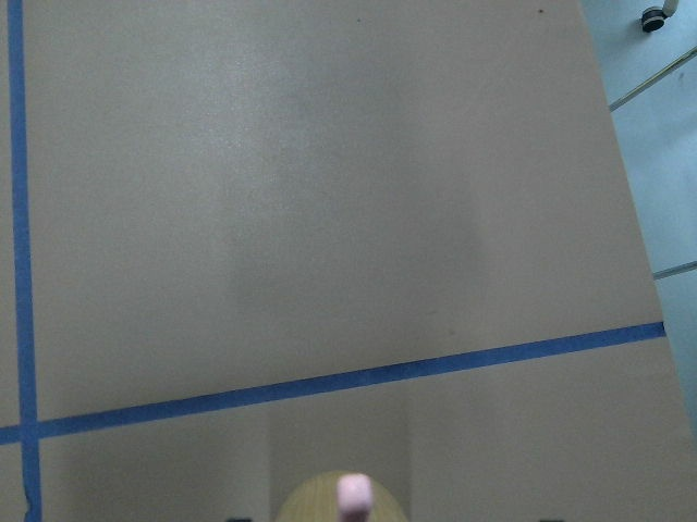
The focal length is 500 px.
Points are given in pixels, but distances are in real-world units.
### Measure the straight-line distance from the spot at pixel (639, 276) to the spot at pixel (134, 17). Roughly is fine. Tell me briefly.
39 cm

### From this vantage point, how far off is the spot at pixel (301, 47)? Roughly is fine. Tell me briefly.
Its depth is about 35 cm.

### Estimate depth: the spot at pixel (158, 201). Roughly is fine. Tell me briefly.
Roughly 33 cm.

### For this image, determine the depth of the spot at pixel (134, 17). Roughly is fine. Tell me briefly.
It's 35 cm away.

